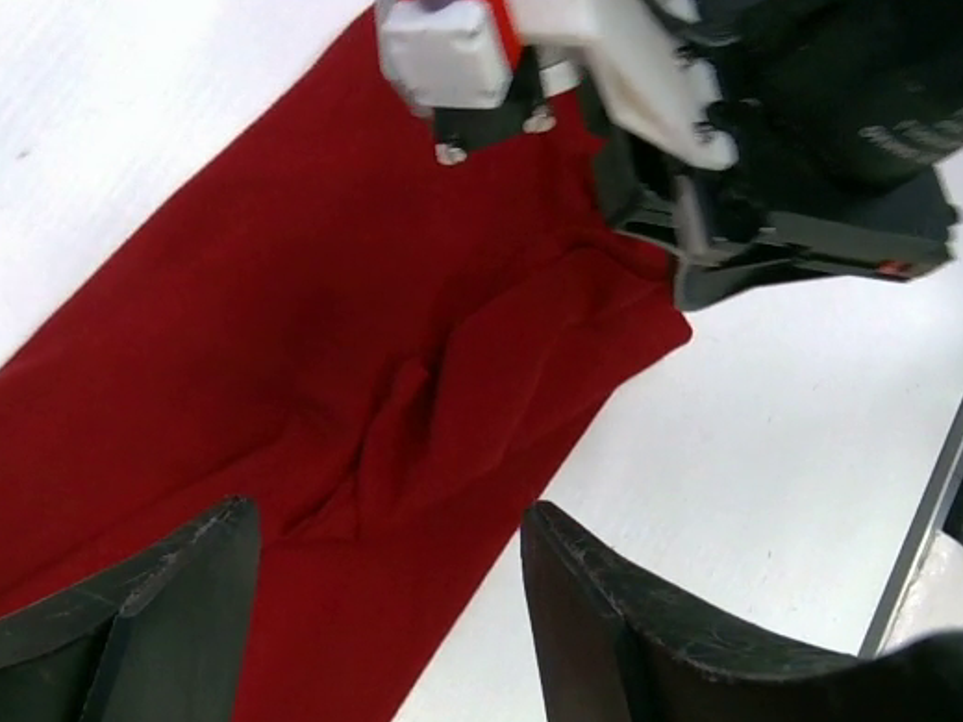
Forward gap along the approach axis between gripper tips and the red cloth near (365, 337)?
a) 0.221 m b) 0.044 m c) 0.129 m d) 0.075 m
c)
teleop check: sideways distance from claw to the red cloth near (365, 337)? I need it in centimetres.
1.5 cm to the left
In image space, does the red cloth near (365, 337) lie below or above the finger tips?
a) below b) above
b)
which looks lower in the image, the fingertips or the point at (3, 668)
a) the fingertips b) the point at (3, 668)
b)
